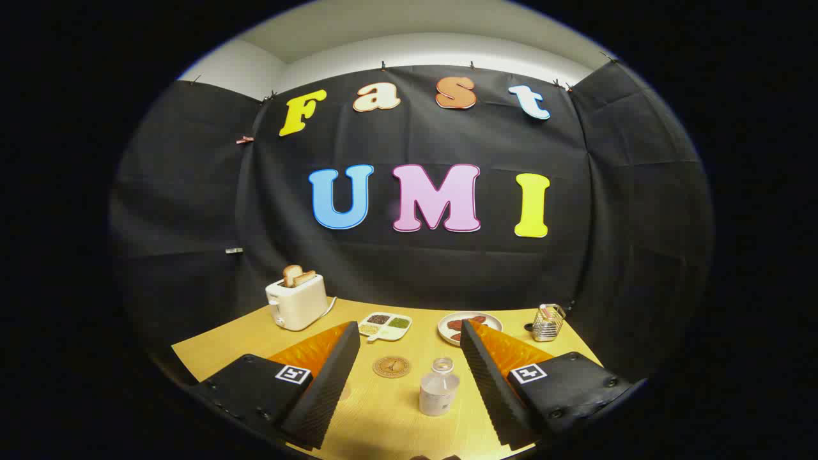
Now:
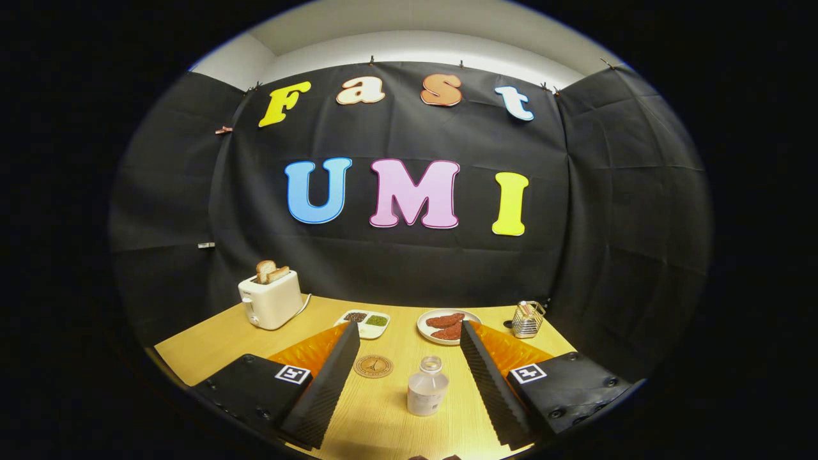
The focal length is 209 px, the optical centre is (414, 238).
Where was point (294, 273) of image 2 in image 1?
[320, 277]
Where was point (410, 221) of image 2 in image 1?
[433, 225]
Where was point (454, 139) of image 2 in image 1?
[472, 142]
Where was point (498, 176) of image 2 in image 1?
[519, 178]
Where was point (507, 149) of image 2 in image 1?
[525, 149]
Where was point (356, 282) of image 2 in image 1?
[382, 285]
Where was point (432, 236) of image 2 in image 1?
[455, 239]
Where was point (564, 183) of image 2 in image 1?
[585, 181]
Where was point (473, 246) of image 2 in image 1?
[496, 249]
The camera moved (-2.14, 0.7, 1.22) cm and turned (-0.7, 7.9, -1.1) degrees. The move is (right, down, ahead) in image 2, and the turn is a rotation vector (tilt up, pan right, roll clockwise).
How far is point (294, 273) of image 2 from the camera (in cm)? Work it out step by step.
In image 1: (320, 277)
Lens distortion: too large to triangulate
Depth by eye: about 61.0 cm
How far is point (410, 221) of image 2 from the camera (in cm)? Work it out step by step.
In image 1: (433, 225)
Lens distortion: small
Corrected for the turn = (433, 225) rotated by (0.7, -7.9, 1.1) degrees = (404, 223)
Disparity in x = 404 - 410 = -6 px, too small to triangulate
Depth by eye: about 80.9 cm
